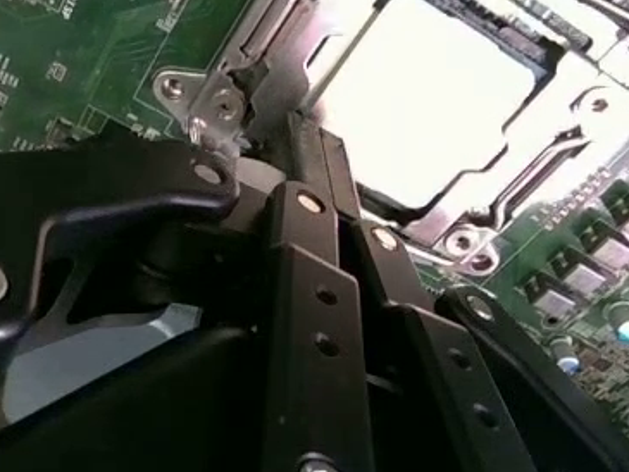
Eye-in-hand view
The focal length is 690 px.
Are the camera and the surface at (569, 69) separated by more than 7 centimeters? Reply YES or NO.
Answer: YES.
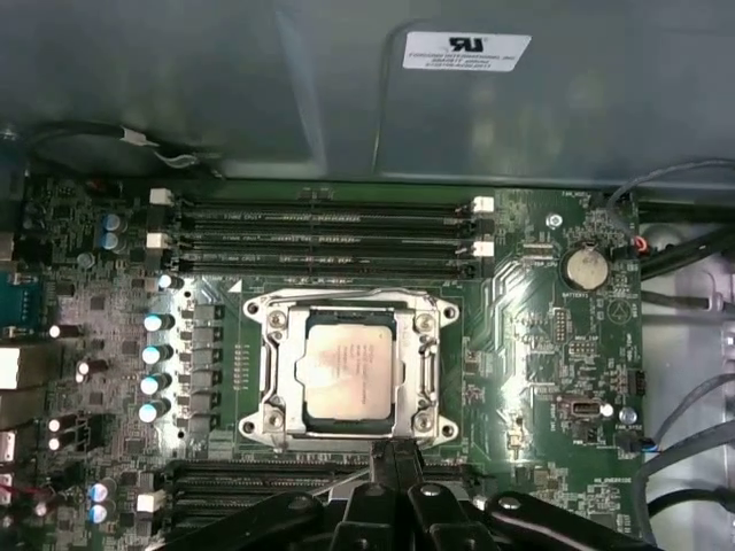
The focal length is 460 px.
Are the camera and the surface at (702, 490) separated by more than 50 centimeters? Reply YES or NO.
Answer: NO.
